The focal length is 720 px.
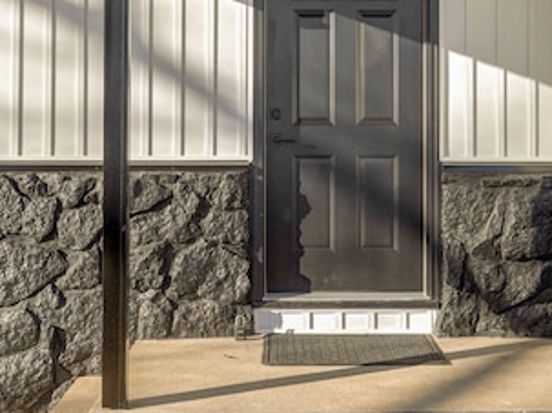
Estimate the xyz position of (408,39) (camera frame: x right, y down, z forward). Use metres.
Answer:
(0.71, -0.89, 3.70)

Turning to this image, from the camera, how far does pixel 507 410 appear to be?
9.05ft

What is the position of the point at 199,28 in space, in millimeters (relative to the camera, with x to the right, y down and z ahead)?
(-394, -923, 3654)

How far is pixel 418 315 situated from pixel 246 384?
112 centimetres

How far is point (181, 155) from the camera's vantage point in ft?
12.1

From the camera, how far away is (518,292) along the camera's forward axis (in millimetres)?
3659

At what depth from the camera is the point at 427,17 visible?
12.1ft

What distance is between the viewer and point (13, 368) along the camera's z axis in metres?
3.66

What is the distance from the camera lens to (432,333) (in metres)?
3.73

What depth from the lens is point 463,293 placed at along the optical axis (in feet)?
12.1

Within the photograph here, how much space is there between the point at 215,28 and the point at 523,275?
2.02m

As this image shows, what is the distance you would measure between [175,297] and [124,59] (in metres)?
1.42

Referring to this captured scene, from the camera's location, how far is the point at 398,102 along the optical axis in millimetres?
3735

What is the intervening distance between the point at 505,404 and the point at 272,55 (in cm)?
202

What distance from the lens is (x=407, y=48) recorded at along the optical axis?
3710 millimetres

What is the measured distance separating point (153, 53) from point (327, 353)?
173 cm

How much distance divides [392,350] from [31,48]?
2.35 meters

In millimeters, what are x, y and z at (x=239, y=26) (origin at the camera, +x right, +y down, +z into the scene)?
(-188, -935, 3654)
